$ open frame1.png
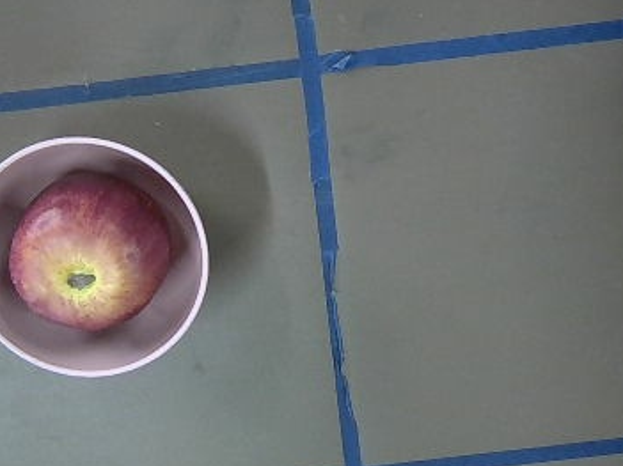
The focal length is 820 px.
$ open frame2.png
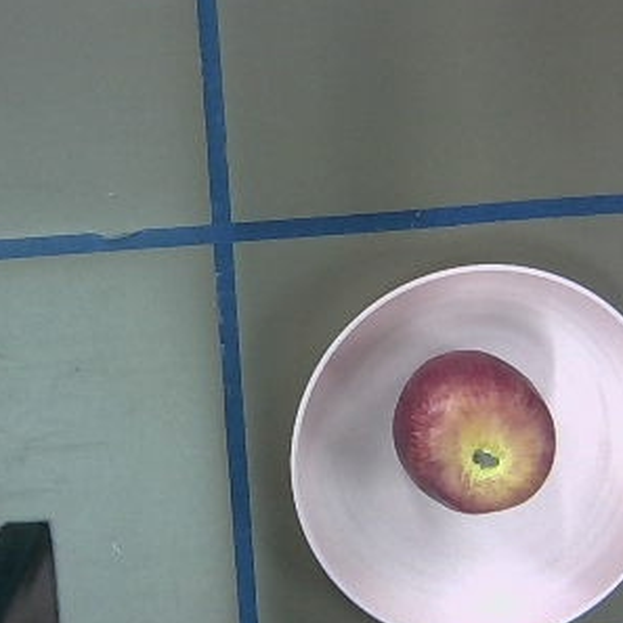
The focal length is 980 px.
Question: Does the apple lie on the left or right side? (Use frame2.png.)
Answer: right

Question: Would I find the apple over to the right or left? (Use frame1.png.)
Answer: left

